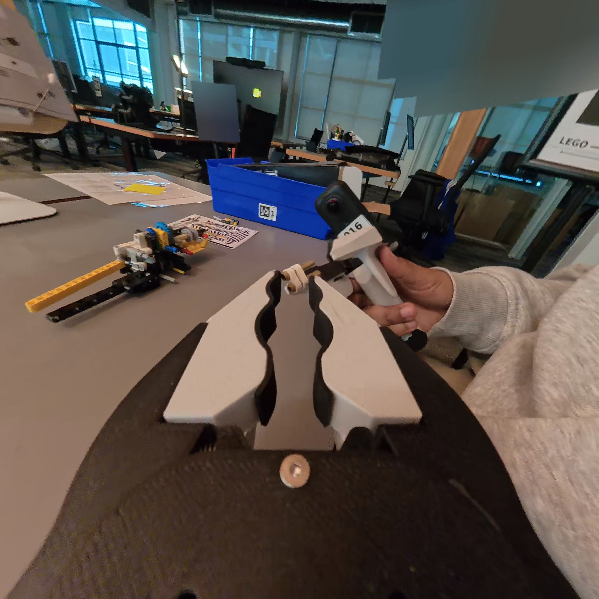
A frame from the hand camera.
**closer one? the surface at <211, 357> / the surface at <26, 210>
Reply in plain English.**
In the depth comparison of the surface at <211, 357> and the surface at <26, 210>, the closer one is the surface at <211, 357>.

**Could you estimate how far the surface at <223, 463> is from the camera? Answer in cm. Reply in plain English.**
The surface at <223, 463> has a depth from the camera of 5 cm.

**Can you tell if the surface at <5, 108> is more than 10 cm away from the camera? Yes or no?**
yes

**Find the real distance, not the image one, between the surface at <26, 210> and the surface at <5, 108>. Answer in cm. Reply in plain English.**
Straight-line distance, the surface at <26, 210> to the surface at <5, 108>: 15 cm.

